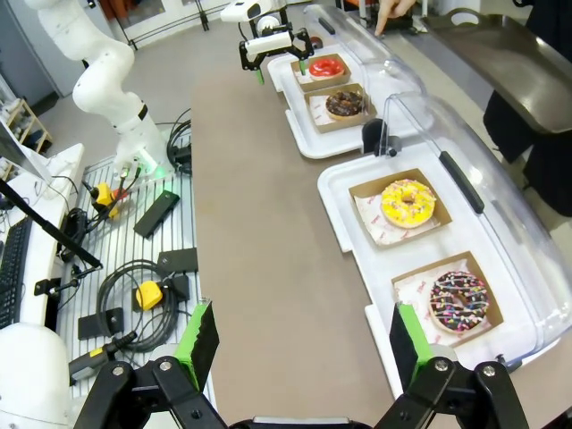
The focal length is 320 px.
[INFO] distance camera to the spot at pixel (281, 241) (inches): 22.5
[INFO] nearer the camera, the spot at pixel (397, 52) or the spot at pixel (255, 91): spot at pixel (255, 91)
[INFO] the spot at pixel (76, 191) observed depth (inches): 38.1
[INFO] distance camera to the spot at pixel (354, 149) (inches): 25.9
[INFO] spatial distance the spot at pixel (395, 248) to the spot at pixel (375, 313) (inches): 4.8
